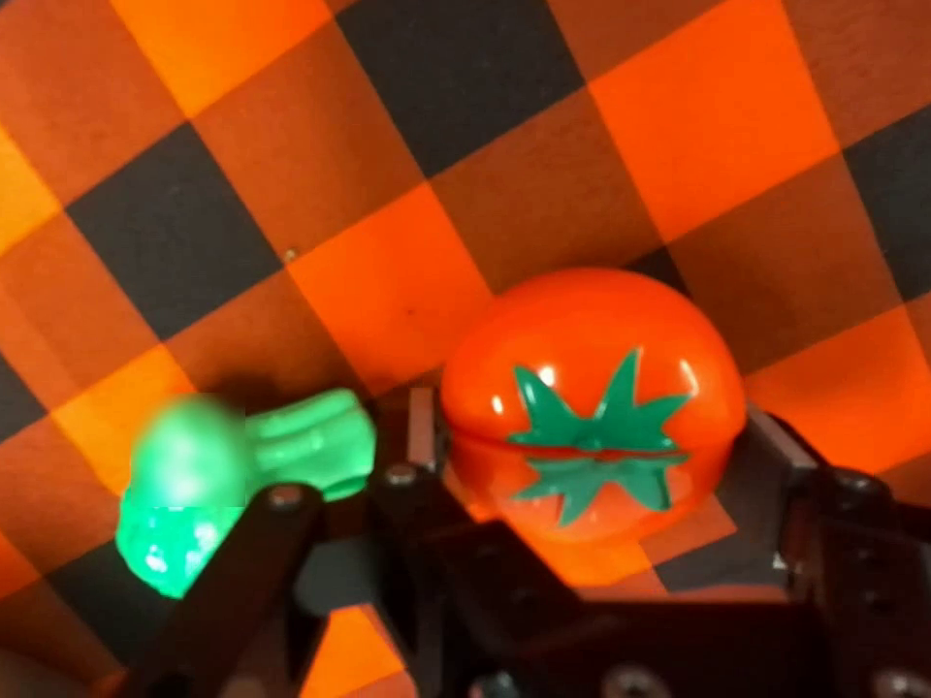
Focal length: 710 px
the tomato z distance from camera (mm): 139
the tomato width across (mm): 60
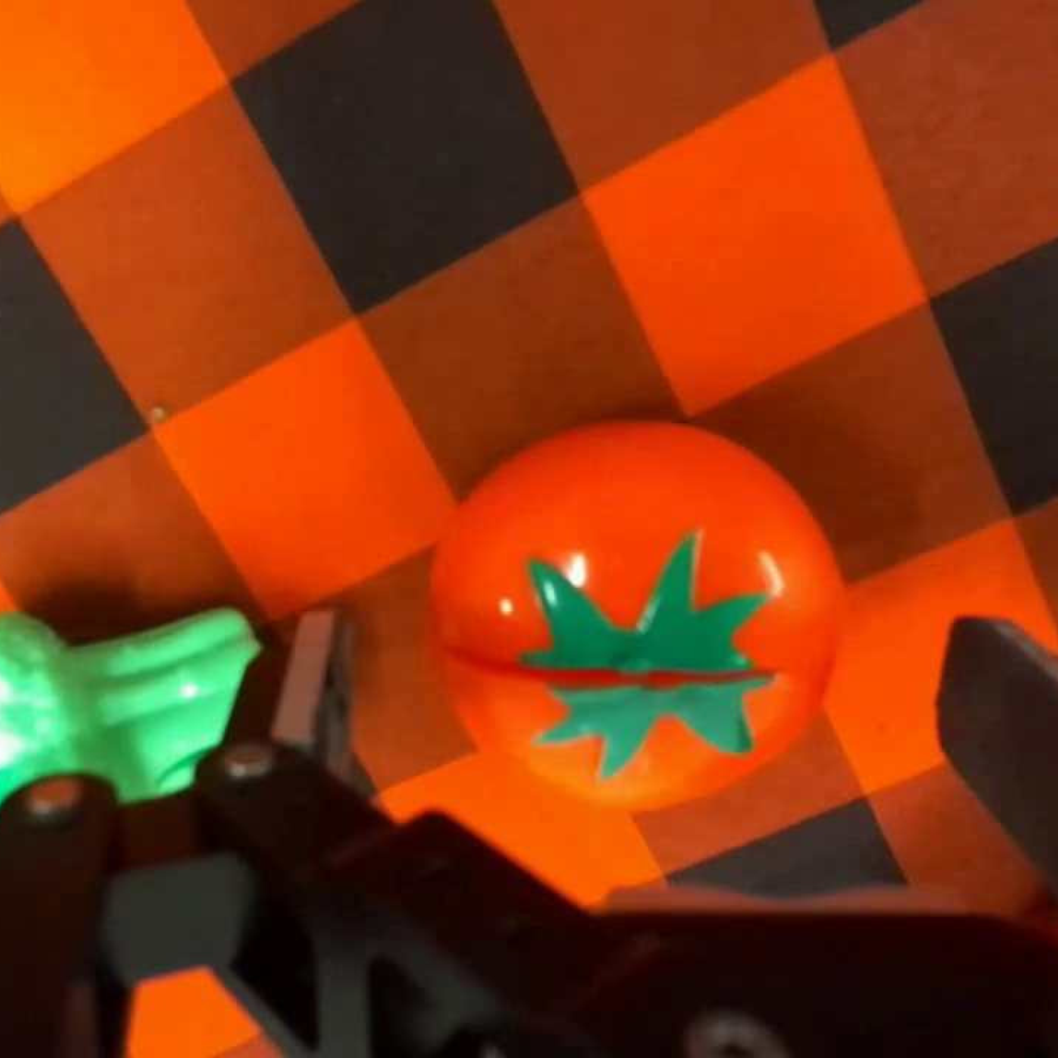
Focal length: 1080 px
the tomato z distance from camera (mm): 141
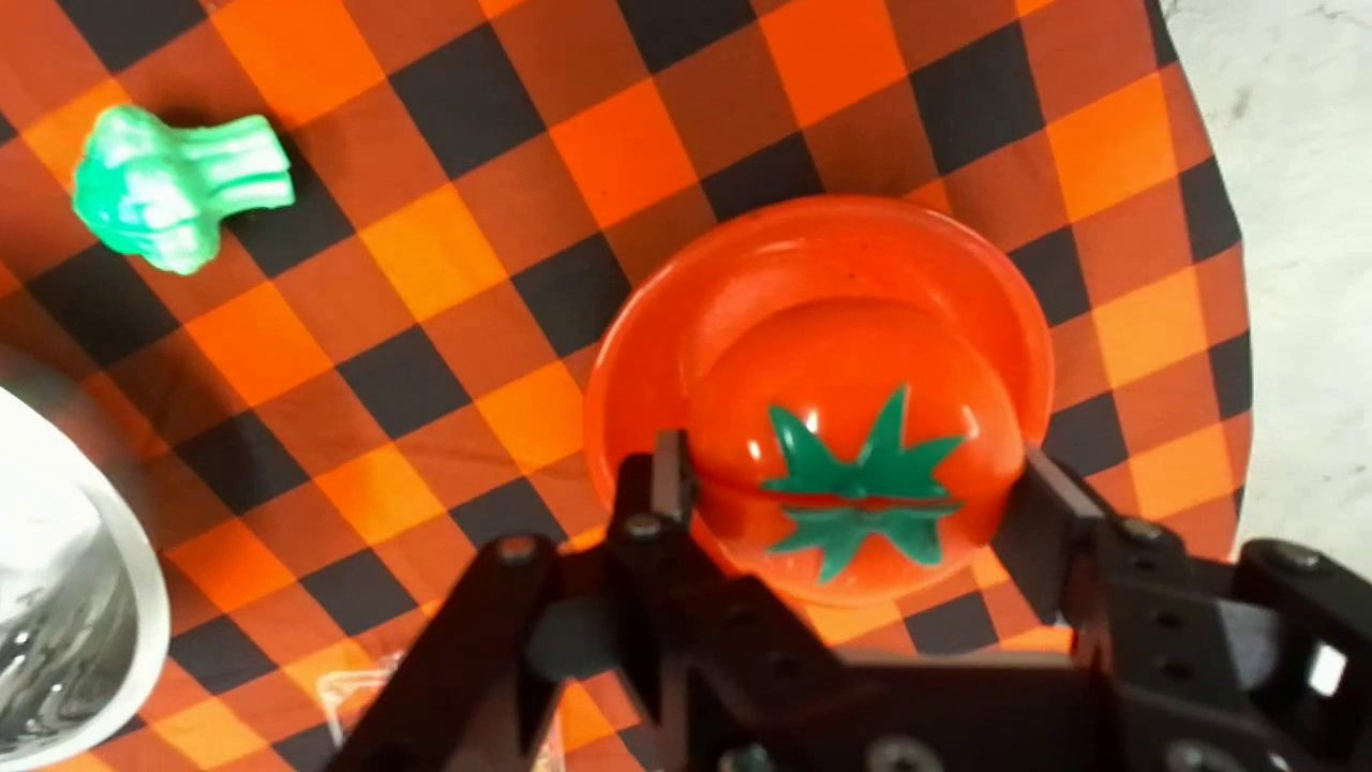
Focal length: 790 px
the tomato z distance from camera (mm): 136
